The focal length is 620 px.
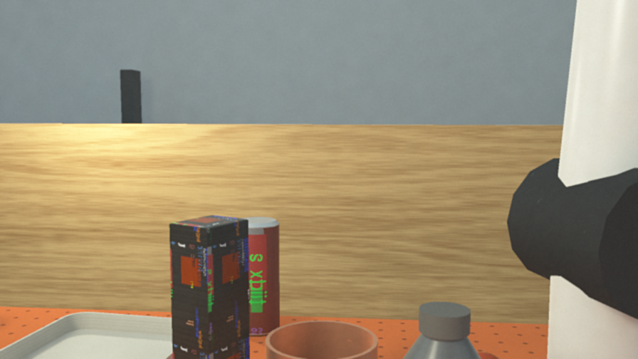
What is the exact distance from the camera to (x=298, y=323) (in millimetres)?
499

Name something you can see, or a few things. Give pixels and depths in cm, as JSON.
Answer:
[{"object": "can", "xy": [263, 276], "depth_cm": 70.8}]

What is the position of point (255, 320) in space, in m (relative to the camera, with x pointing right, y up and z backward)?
(-0.073, -0.163, -0.711)

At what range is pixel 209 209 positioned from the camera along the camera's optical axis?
1156mm

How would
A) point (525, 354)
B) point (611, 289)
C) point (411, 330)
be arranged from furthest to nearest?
1. point (411, 330)
2. point (525, 354)
3. point (611, 289)

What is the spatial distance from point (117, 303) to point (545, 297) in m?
0.804

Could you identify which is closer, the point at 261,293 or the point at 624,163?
the point at 624,163

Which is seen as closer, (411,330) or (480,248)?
(411,330)

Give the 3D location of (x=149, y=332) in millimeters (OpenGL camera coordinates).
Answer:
(-198, -178, -719)

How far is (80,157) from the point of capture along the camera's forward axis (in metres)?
1.170

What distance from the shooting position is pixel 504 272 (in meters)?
1.116

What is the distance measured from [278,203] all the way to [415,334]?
477 millimetres

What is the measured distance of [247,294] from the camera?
466 mm

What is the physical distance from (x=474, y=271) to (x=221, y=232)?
78.1 cm

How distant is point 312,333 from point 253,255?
0.704 ft

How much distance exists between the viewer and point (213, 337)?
17.18 inches

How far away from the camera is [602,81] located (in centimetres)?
41.4

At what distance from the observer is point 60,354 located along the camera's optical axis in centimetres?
65.7
